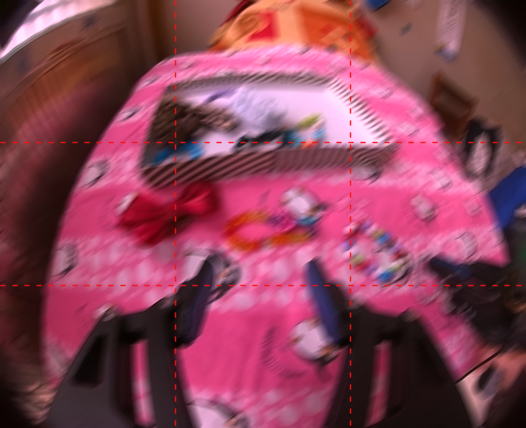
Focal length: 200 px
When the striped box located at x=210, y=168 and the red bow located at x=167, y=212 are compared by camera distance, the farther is the striped box.
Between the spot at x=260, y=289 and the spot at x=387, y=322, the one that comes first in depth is the spot at x=387, y=322.
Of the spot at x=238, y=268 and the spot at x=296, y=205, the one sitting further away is the spot at x=296, y=205.
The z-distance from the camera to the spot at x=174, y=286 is 16.3 centimetres.
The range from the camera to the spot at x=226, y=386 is 12.1 centimetres.
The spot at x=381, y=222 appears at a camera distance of 20.7 centimetres.
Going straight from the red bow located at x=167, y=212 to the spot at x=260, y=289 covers 11.0 centimetres.
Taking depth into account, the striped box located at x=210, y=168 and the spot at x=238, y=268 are 10.6 centimetres apart.
